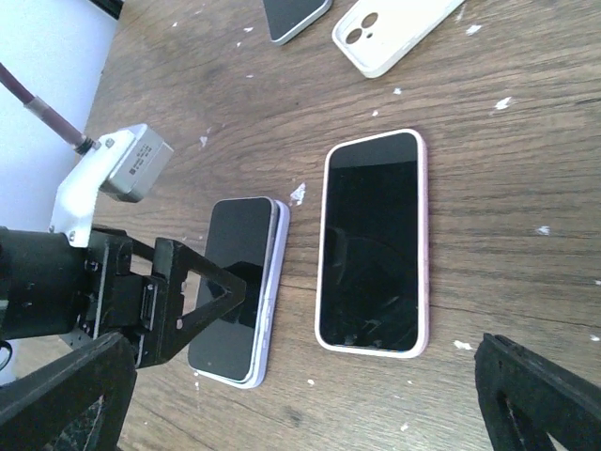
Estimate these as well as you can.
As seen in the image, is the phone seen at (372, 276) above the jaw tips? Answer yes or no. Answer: Yes.
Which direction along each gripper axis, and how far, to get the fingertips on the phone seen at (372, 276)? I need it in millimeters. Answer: right: 45, then down: 60, then forward: 132
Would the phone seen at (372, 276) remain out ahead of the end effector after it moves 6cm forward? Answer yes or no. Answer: Yes.
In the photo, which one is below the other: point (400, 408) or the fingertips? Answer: Point (400, 408).
